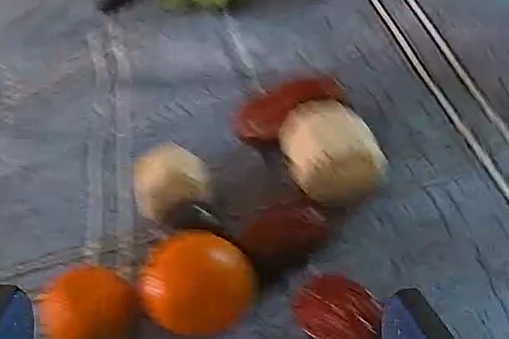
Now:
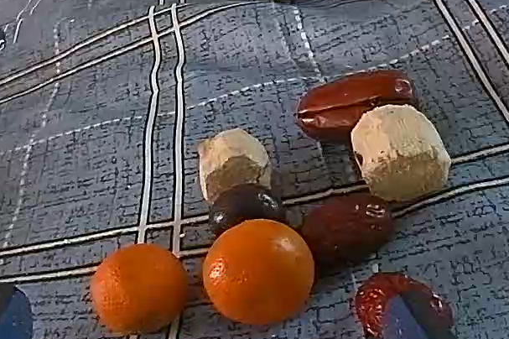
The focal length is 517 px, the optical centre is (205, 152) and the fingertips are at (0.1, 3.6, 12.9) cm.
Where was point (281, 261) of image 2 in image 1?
[220, 272]
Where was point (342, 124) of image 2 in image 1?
[276, 132]
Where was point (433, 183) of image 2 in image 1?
[369, 182]
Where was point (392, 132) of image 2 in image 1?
[323, 136]
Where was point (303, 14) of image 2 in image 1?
[242, 25]
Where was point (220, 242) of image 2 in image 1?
[163, 258]
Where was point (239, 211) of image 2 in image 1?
[180, 227]
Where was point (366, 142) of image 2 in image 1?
[296, 148]
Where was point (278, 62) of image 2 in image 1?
[219, 74]
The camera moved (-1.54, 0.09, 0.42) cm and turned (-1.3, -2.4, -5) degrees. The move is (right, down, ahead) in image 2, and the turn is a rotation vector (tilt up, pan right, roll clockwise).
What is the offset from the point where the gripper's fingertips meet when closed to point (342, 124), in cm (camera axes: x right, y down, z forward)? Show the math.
Same point in image 1: (276, 132)
Lens distortion: small
Without the rotation = (276, 132) rotated by (1.3, 2.4, 5) degrees = (300, 127)
Disparity in x = 300 - 342 = -42 px
Pixels from centre = 300 - 205 = 95 px
Depth = (focal length * move right - pixels from centre * move ahead) / disparity = (517 * (-1.54) - 95 * 0.42) / (-42) = (-796.18 - 39.9) / (-42) = -836.08 / (-42) = 19.9 cm
Right of the camera = (x - centre x) * depth / focal length = (342 - 205) * 19.9 / 517 = 5.3 cm
Down from the camera = (y - centre y) * depth / focal length = (124 - 152) * 19.9 / 517 = -1.1 cm
Offset = (right, down, depth) - fingertips = (5.3, -1.1, 19.9) - (0.1, 3.6, 12.9) = (5.2, -4.7, 7.0) cm
Is that point where the fingertips would close? no
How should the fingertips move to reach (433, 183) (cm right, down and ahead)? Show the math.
Same point in image 1: (369, 182)
Lens distortion: too large to triangulate
Depth: about 16.4 cm
Right of the camera: about 7.8 cm
Down from the camera: about 1.1 cm
Offset = (right, down, depth) - fingertips = (7.8, 1.1, 16.4) - (0.1, 3.6, 12.9) = (7.7, -2.5, 3.5) cm
Is that point where the fingertips would close? no
